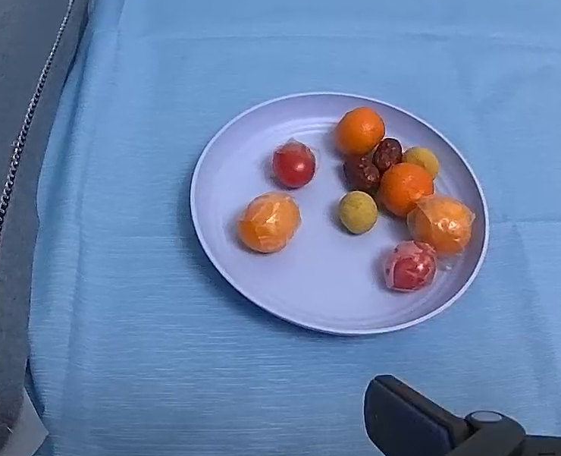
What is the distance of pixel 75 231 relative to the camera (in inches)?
13.92

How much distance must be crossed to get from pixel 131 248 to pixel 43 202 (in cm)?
7.5

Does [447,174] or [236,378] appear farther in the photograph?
[447,174]

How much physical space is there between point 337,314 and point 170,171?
15.7 centimetres

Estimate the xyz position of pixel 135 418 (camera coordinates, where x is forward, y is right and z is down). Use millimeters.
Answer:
(291, -78, 105)

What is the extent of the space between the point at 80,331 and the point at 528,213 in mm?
320

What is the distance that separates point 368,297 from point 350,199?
0.209 ft

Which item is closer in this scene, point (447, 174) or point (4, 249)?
point (4, 249)

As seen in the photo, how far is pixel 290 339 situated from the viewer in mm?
326

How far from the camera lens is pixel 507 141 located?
434mm

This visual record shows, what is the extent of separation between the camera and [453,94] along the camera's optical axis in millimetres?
465

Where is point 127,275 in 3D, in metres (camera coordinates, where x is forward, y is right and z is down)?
(0.342, -0.095, 0.030)

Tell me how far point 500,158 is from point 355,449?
25.6 cm

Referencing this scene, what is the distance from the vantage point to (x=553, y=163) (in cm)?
42.2

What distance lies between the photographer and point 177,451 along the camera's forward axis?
28.5 cm

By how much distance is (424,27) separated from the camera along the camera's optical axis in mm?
516

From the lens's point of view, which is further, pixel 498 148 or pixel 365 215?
pixel 498 148

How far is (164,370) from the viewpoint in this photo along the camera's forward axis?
31.0 cm

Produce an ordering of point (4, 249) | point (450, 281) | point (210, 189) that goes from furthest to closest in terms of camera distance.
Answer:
point (210, 189), point (450, 281), point (4, 249)

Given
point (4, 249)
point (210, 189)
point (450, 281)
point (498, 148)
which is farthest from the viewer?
point (498, 148)

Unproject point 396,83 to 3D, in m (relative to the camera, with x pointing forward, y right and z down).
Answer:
(0.470, 0.103, -0.123)

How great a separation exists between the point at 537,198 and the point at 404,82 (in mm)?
152

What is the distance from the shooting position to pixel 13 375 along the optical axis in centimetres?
27.3
